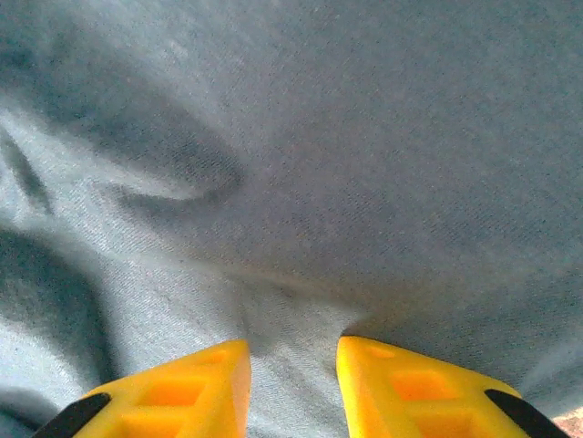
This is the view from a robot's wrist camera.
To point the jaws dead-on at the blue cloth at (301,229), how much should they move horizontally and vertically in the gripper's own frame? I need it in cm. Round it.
0 cm to the right / 4 cm up
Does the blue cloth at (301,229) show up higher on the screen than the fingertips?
yes
